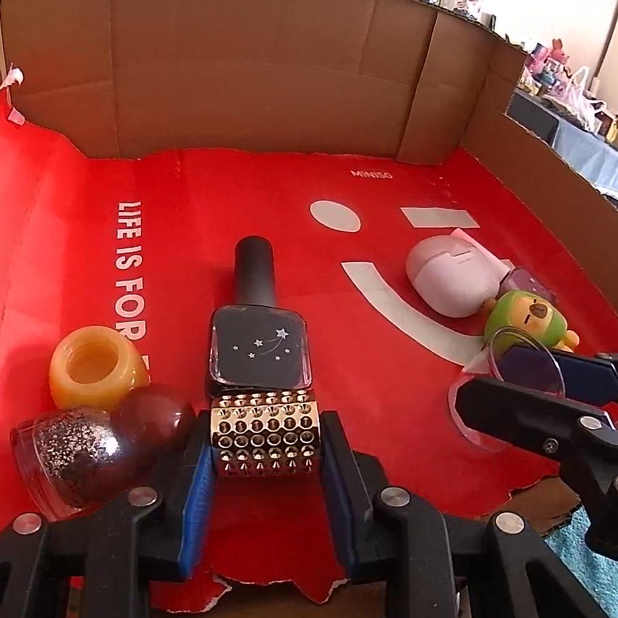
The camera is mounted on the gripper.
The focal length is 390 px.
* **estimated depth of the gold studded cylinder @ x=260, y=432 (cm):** 10.1
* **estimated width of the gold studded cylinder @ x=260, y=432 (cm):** 3.0
